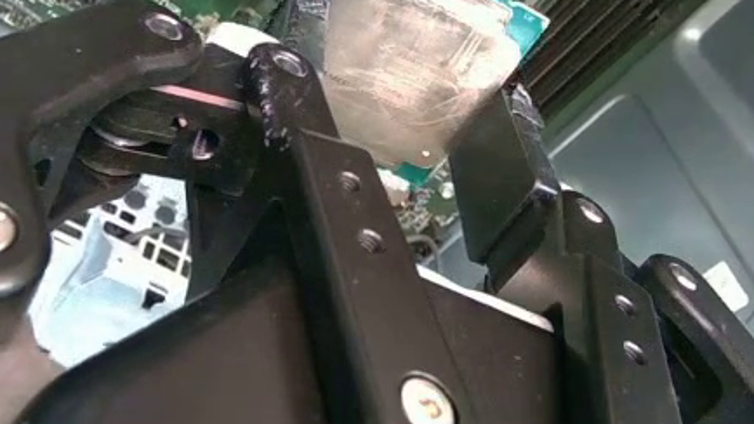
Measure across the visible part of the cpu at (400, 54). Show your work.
Real size ~ 3.9 cm
Endpoints: (327, 14), (482, 100)
Size in pixels = sqrt((482 - 327)**2 + (100 - 14)**2) = 177 px
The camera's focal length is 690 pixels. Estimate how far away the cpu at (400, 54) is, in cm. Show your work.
Depth = focal length * real size / size in pixels = 690 * 3.9 / 177 = 15.2 cm
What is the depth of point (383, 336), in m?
0.07
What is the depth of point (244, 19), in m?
0.27
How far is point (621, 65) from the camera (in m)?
0.28
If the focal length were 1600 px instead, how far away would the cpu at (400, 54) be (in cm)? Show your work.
Depth = focal length * real size / size in pixels = 1600 * 3.9 / 177 = 35.3 cm
